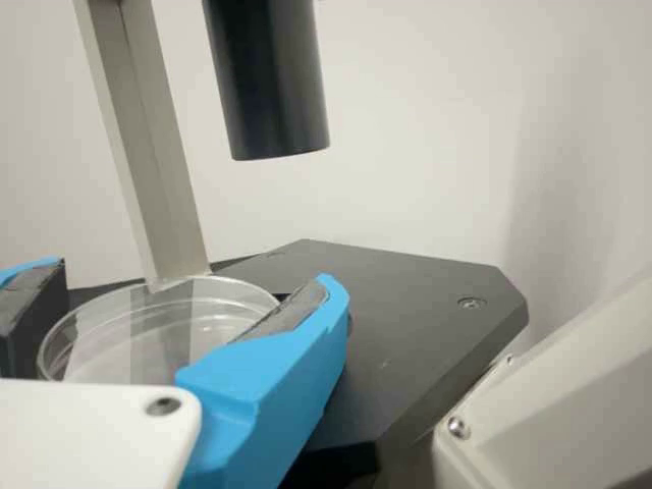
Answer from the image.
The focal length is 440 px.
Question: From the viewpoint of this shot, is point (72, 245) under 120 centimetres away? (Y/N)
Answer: Y

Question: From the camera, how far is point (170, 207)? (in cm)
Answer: Depth: 29.2 centimetres.

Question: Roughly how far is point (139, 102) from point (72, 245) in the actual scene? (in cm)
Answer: Around 67.5 centimetres.

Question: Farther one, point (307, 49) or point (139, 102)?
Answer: Point (139, 102) is further.

